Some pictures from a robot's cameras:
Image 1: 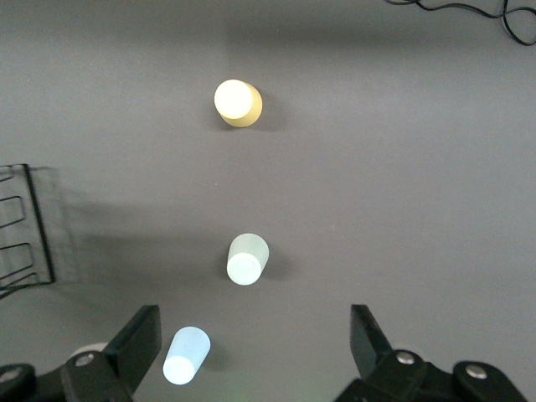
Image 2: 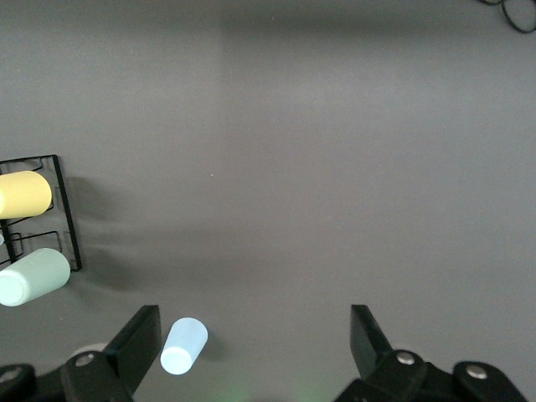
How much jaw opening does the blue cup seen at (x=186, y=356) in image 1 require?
Around 0.067 m.
